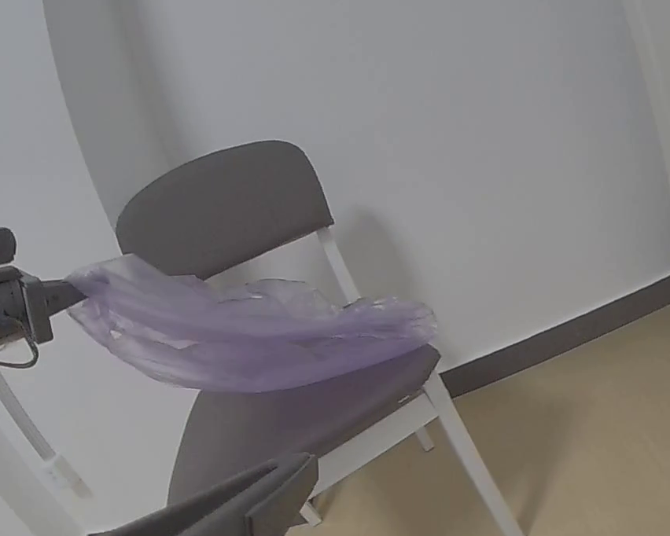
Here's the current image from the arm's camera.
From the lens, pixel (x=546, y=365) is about 39.0 inches away.
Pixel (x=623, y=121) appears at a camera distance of 30.9 inches.
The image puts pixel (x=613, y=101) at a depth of 30.6 inches.
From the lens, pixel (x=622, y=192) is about 32.9 inches away.
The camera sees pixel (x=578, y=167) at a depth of 33.3 inches.
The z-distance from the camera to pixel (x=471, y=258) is 38.0 inches.
